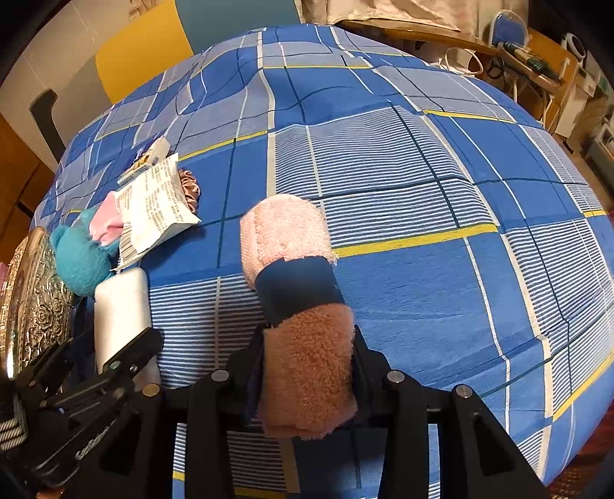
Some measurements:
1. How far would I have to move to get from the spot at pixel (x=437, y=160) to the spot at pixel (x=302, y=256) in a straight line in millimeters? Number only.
153
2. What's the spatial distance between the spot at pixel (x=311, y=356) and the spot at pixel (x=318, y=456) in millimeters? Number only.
69
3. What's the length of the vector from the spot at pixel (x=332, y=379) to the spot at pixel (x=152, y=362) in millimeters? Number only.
130
